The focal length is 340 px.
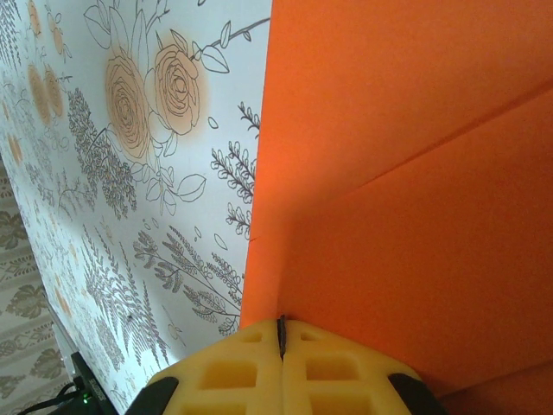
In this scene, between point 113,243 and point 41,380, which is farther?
point 41,380

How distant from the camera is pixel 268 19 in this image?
0.227ft

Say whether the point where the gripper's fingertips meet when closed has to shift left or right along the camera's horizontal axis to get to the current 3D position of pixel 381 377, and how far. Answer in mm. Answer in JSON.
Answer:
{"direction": "right", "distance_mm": 17}

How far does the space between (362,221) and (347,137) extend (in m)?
0.02

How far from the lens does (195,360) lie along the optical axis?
0.07 meters

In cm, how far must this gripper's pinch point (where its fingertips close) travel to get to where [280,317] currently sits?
0.7

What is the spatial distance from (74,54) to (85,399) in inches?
15.88

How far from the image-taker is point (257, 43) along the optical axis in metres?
0.07

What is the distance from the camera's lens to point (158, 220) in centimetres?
13.8

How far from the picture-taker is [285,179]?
3.07 inches

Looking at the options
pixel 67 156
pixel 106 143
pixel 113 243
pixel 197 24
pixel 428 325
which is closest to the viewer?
pixel 428 325

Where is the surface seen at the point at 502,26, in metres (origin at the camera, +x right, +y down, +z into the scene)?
(0.029, -0.024, 0.044)

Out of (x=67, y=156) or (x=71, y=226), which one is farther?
(x=71, y=226)

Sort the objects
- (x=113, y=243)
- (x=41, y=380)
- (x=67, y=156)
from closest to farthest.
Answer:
(x=113, y=243) → (x=67, y=156) → (x=41, y=380)

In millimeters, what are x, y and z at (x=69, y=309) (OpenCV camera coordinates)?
(-262, 127, 417)

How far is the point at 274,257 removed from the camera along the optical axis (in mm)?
88

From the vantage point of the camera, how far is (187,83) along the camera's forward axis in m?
0.10

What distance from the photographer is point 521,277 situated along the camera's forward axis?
1.97 inches

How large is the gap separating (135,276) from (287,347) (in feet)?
0.44

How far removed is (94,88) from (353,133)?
136 millimetres

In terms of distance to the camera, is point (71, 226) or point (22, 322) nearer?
point (71, 226)

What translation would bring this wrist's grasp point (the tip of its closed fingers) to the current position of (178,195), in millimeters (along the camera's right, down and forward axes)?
(-37, -40, 26)

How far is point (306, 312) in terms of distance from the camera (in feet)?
0.28

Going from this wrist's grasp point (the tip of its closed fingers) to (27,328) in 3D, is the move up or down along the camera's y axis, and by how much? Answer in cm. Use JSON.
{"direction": "down", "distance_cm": 18.7}

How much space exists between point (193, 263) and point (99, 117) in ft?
0.28

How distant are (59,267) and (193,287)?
0.33 meters

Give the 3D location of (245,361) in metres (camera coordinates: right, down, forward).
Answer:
(-0.007, 0.032, 0.070)
